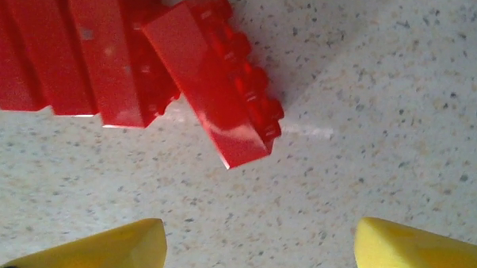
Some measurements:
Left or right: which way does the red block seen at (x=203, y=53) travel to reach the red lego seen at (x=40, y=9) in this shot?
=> Left.
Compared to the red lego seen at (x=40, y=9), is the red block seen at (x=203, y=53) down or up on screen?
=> Down.
